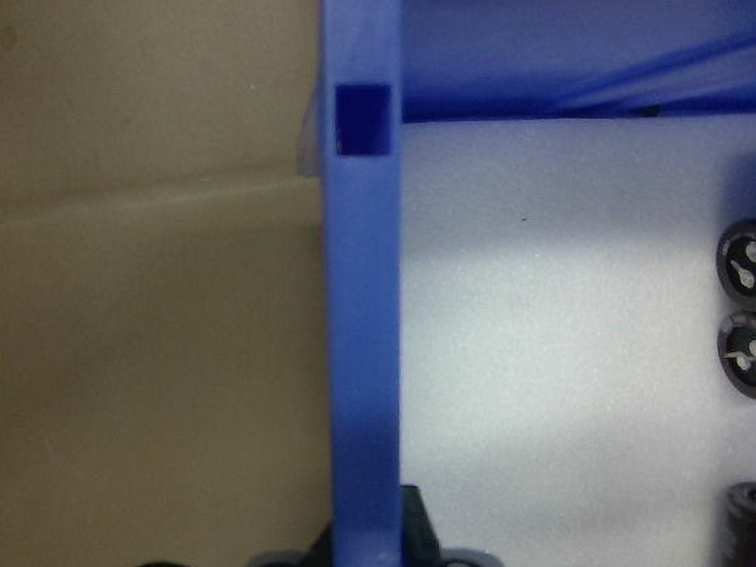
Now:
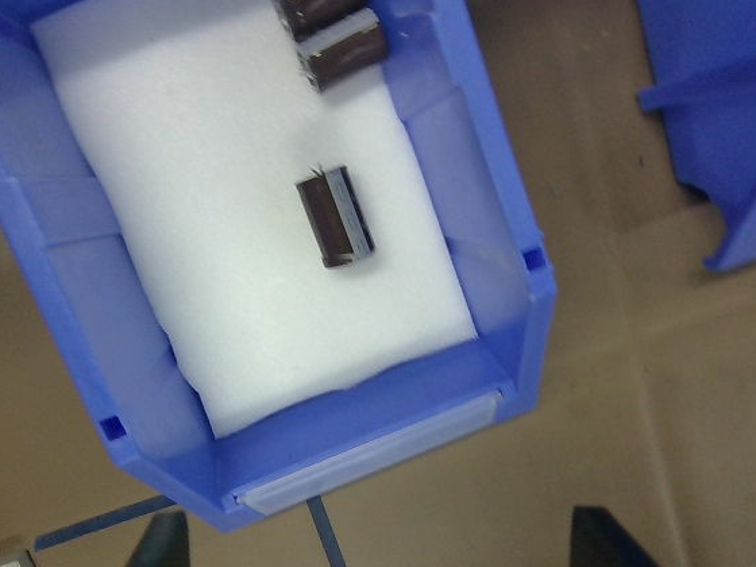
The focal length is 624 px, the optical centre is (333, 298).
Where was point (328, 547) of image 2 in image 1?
out of view
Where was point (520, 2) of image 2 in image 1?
out of view
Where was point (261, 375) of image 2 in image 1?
hidden
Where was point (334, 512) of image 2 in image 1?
out of view
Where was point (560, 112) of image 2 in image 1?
out of view
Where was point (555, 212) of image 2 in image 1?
out of view
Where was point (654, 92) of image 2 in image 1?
out of view
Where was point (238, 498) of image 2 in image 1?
out of view
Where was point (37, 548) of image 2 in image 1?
out of view
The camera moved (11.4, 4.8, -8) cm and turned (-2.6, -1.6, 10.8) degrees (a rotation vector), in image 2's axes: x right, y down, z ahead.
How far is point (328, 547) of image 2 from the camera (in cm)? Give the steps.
In image 1: out of view, so can't triangulate
Depth by eye ~ 42.7 cm
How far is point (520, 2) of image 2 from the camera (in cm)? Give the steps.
In image 1: out of view, so can't triangulate
Depth by eye ~ 37.6 cm
